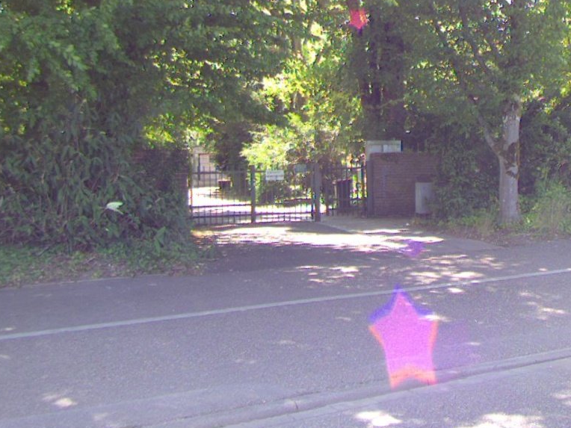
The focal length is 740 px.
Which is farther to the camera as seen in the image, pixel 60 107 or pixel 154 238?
pixel 154 238

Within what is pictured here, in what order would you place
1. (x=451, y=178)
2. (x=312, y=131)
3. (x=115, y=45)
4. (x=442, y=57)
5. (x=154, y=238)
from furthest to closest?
(x=312, y=131), (x=451, y=178), (x=442, y=57), (x=154, y=238), (x=115, y=45)

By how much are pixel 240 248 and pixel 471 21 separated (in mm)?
5463

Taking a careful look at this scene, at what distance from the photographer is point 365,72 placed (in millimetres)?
22104

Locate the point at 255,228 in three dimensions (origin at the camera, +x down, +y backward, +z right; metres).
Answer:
(0.23, -13.50, -0.50)

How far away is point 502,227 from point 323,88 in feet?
41.9

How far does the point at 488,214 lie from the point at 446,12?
3809 millimetres

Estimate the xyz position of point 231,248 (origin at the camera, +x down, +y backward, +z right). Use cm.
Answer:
(46, -1082, -74)

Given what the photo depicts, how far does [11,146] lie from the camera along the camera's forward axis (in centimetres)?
1013

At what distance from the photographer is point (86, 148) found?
953 cm

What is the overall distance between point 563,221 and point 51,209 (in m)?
7.60

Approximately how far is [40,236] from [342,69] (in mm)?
14049

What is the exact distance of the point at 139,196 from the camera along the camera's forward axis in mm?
10860

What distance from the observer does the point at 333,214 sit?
1758cm

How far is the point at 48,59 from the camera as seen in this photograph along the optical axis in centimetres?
838

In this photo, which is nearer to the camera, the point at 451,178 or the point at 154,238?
the point at 154,238

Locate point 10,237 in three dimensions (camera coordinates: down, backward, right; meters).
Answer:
(0.26, -9.88, -3.39)

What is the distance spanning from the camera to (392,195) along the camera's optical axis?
18.1 meters

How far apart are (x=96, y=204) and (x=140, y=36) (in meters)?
2.25

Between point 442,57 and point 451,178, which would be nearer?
point 442,57

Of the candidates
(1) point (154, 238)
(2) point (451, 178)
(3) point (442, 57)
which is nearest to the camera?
(1) point (154, 238)

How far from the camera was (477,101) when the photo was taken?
12.7m

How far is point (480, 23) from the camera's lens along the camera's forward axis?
12.0m
